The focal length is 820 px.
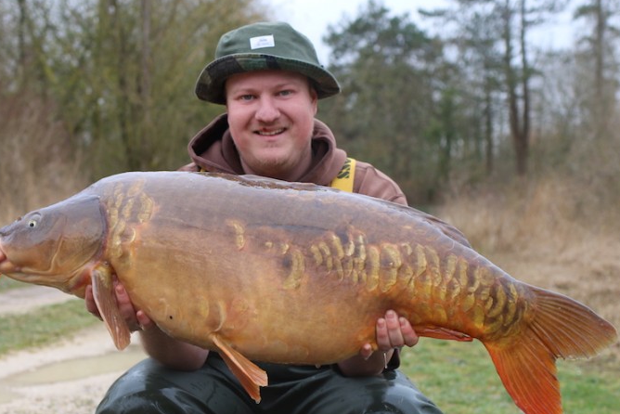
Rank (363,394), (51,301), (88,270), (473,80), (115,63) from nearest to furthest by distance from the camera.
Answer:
(88,270) → (363,394) → (51,301) → (115,63) → (473,80)

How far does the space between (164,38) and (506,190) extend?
7519mm

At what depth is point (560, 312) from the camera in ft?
6.94

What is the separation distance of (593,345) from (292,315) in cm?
77

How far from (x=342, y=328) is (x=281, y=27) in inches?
44.0

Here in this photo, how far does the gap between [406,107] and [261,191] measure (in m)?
28.1

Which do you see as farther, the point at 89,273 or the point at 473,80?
the point at 473,80

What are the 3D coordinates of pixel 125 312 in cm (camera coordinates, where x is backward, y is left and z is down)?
(-203, 45, 26)

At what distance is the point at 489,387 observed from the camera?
5489mm

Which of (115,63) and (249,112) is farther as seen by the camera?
(115,63)

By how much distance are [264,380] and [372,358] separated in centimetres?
58

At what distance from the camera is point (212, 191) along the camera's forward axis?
6.74ft

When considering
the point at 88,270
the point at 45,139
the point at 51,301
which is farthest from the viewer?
the point at 45,139

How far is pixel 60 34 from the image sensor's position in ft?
56.9

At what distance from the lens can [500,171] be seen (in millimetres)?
27634

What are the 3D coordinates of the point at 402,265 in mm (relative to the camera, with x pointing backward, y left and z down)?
(-2052, -230, 144)

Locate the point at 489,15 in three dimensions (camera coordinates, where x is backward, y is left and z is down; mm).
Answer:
(-25795, -5649, -6029)

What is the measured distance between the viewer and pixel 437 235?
2.10 meters

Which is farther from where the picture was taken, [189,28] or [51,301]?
[189,28]

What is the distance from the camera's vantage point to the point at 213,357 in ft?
8.53

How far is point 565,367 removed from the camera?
6.11 m

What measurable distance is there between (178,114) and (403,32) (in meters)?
16.0

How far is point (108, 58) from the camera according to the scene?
16.8 meters
